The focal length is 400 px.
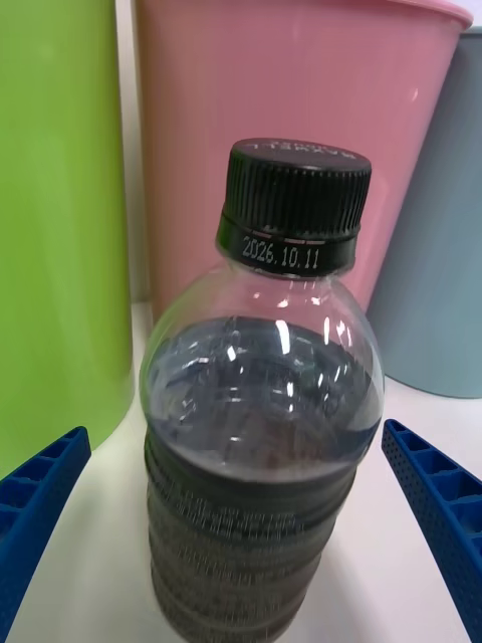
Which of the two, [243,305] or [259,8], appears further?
[259,8]

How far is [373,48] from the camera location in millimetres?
140

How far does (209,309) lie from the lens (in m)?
0.101

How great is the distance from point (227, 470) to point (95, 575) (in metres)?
0.135

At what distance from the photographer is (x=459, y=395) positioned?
0.964 ft

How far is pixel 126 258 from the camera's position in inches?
8.39

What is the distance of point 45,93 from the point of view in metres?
0.132

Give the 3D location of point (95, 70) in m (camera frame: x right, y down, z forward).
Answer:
(-0.054, -0.096, 0.148)

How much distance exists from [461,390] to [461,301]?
0.078m

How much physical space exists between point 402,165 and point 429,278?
94mm

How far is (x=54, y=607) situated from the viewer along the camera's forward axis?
0.166 meters

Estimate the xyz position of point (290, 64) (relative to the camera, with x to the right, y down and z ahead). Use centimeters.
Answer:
(1.8, -9.3, 14.1)

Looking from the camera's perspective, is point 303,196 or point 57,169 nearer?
point 303,196

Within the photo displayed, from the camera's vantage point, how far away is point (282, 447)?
89 millimetres

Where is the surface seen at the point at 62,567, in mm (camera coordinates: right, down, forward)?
(-81, 112, 180)

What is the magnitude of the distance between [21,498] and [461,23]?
0.762 feet

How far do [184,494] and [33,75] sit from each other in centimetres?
13.7

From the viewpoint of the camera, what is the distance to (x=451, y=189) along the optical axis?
0.223 m

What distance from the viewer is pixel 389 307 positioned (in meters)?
0.280

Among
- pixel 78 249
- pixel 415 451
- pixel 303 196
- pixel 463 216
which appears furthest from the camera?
pixel 463 216

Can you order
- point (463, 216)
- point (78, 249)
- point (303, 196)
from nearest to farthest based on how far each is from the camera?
point (303, 196) → point (78, 249) → point (463, 216)

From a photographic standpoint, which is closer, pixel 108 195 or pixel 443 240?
pixel 108 195

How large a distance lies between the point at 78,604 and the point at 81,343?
0.374 feet
